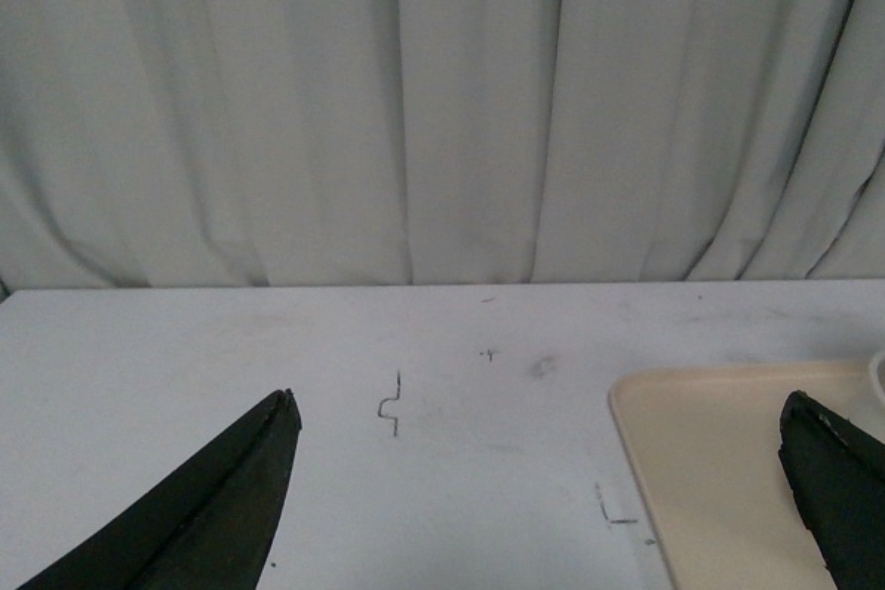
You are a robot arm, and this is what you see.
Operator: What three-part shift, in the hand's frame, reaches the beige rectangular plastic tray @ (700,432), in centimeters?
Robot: Right: 15.7 cm / down: 24.7 cm / forward: 23.6 cm
